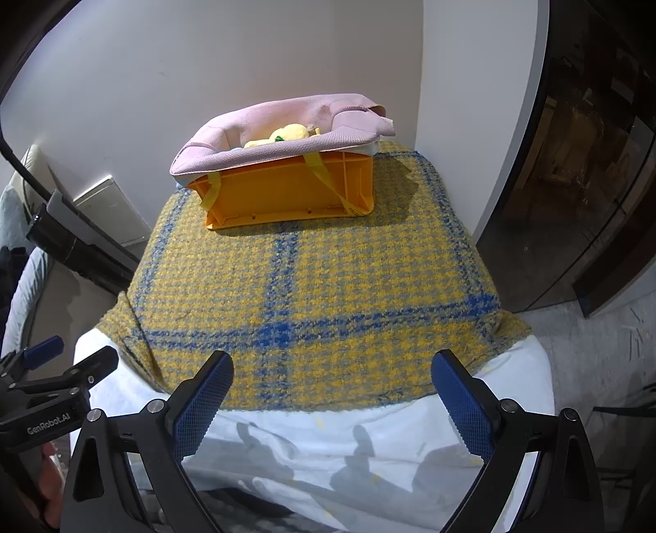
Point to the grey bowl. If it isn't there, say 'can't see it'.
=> can't see it
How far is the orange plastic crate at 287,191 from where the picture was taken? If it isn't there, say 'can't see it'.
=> about 35.1 cm
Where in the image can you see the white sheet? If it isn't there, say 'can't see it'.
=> 369,443
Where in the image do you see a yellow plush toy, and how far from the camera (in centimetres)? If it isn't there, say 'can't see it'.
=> 289,133, 36.8 cm
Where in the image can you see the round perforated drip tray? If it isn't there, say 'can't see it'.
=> can't see it
